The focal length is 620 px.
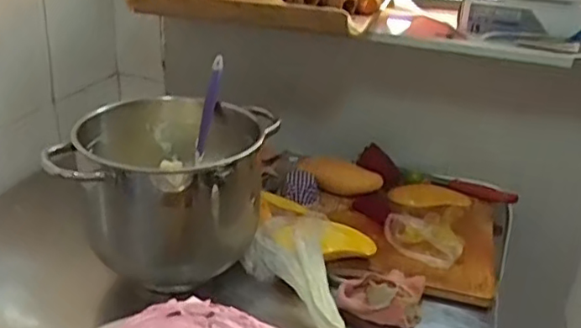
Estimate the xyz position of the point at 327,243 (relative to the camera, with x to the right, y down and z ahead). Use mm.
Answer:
(50, 108, 846)

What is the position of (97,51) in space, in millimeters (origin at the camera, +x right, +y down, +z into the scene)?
(-386, -224, 1243)

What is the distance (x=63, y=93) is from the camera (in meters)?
1.111

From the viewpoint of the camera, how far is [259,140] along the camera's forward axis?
2.510 ft

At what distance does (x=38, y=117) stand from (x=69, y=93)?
0.235 ft

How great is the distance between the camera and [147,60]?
124.0 cm

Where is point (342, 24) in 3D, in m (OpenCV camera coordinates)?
(0.076, -0.201, 0.897)

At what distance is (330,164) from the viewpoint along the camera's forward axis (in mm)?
1014

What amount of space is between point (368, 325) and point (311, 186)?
0.929 feet

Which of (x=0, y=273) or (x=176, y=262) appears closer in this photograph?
(x=176, y=262)

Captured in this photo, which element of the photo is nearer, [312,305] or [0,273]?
[312,305]

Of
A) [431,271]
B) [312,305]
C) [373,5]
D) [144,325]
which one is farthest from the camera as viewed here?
[373,5]

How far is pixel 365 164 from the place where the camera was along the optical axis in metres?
1.059

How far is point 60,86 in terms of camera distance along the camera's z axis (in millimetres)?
1104

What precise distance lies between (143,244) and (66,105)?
1.584 ft

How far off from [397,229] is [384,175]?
0.184m

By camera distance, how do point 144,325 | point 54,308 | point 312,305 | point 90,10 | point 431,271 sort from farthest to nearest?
point 54,308 → point 90,10 → point 431,271 → point 312,305 → point 144,325

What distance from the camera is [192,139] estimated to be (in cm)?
84.2

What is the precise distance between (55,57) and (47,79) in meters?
0.041

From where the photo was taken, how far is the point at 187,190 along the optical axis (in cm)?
72.6

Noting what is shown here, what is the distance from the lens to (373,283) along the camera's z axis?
79.5cm

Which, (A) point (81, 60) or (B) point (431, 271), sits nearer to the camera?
(B) point (431, 271)

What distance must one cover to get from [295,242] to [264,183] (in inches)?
9.50
